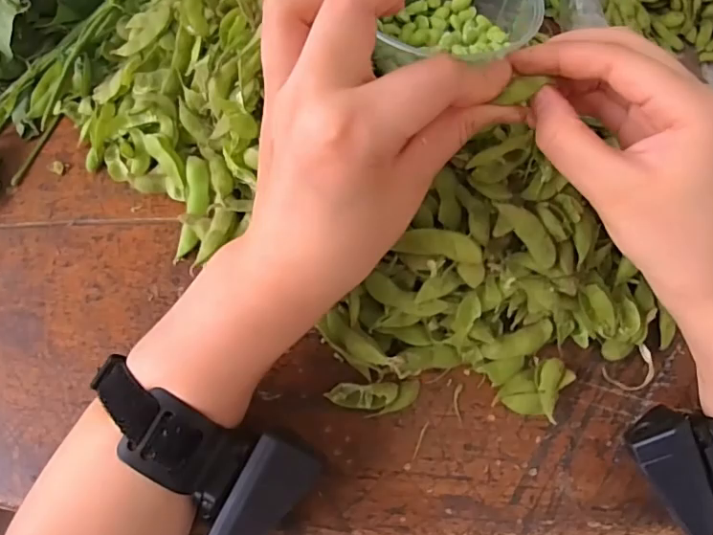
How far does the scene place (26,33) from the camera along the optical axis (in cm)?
38.8

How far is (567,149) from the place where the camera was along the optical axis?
0.716 feet

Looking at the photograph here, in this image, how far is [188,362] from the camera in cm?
22.9

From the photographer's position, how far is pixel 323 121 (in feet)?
0.638

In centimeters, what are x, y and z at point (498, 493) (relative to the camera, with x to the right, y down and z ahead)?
(7.2, 11.3, 27.5)

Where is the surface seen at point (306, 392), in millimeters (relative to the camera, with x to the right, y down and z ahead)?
(-26, 64, 297)

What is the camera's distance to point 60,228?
342 mm

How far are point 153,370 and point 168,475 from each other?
0.044 m

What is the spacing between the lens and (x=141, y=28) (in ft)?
1.140

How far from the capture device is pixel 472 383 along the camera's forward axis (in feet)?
0.974

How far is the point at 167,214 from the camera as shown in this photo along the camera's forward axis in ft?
1.122

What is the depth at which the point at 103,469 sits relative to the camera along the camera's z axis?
0.221 meters

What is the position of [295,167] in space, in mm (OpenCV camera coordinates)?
(-22, -36, 206)
